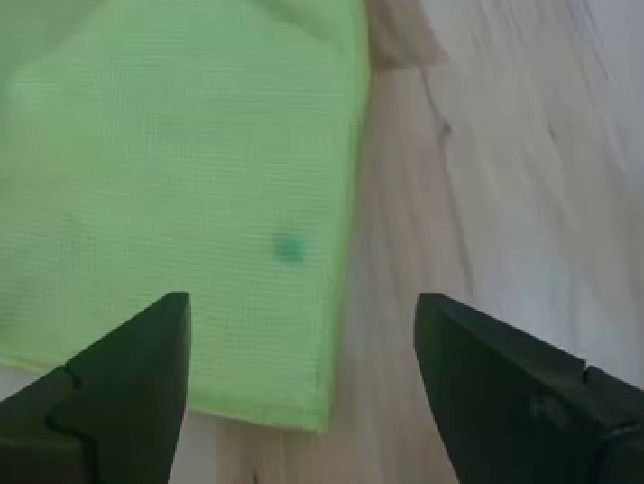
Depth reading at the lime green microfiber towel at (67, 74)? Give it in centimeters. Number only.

21.5

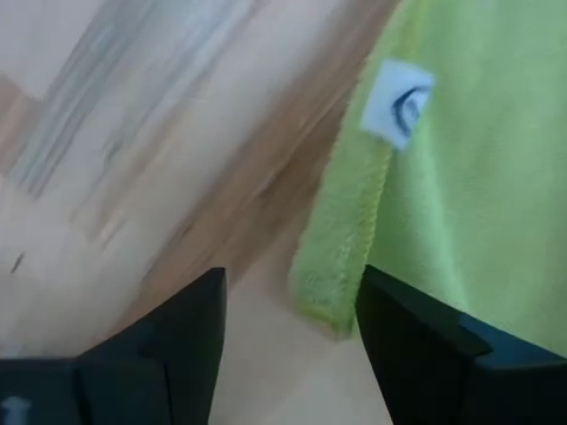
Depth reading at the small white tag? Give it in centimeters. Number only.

10.4

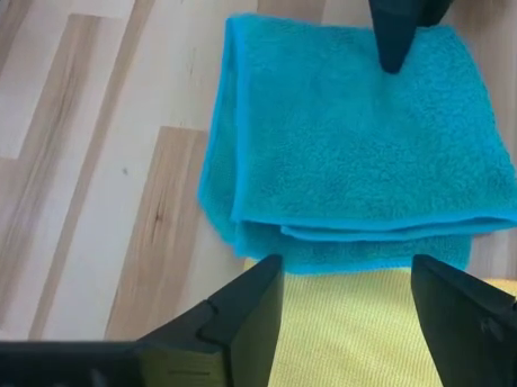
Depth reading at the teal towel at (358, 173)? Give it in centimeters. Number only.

18.5

